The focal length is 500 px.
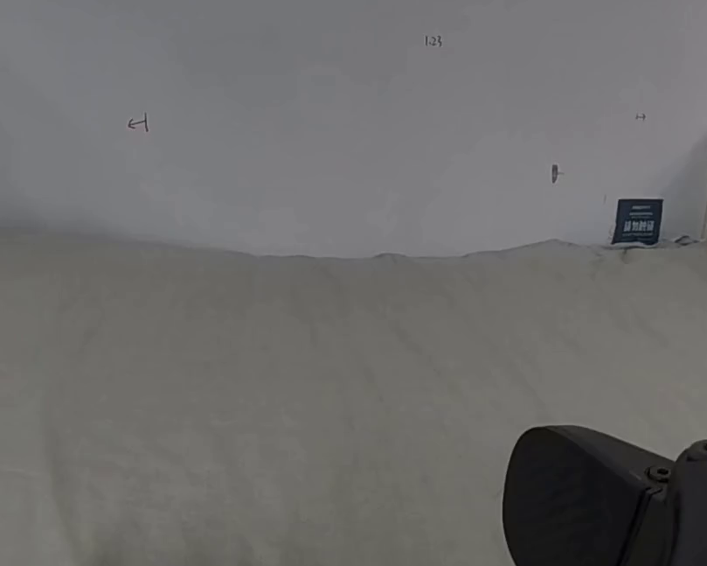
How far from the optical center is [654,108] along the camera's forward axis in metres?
1.144

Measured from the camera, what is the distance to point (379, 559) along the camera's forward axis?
357mm

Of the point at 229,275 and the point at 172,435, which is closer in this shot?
the point at 172,435

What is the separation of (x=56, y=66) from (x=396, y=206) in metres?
0.818

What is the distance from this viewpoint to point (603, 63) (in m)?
1.073

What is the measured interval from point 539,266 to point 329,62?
614 millimetres

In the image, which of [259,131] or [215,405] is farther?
[259,131]

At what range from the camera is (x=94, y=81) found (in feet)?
2.901

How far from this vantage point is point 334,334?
69.6cm

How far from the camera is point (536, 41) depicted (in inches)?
40.33

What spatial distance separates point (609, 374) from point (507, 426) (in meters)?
0.204

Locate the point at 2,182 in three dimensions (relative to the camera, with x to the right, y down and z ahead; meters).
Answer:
(-0.801, -0.208, 0.922)

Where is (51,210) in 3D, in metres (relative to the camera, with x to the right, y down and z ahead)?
(-0.679, -0.147, 0.968)

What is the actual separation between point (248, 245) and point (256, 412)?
61.7 centimetres

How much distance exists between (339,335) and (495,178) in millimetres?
633

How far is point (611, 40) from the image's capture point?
1.056 m

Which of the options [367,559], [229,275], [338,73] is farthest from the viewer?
[338,73]

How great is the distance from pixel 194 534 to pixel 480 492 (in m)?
0.248

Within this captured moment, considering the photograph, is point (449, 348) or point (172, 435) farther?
point (449, 348)

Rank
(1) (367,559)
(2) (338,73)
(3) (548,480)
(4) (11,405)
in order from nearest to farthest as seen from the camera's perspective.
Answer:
(3) (548,480)
(1) (367,559)
(4) (11,405)
(2) (338,73)

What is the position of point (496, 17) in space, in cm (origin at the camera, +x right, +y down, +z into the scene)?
(34.9, -57.0, 98.8)

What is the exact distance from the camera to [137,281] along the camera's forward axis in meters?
0.787

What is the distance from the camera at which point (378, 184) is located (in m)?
1.073
